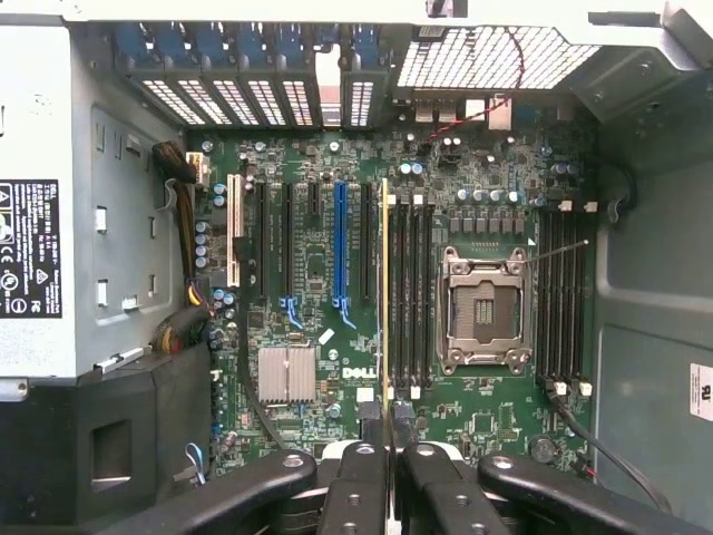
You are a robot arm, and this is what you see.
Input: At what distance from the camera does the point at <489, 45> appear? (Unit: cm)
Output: 24.8 centimeters
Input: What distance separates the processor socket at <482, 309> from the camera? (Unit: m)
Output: 0.352 meters
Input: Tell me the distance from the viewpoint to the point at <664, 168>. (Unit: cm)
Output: 28.3 centimeters
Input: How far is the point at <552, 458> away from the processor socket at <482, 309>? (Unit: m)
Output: 0.135 meters
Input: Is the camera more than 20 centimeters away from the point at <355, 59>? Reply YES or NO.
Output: YES
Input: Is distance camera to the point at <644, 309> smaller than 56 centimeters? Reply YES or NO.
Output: YES
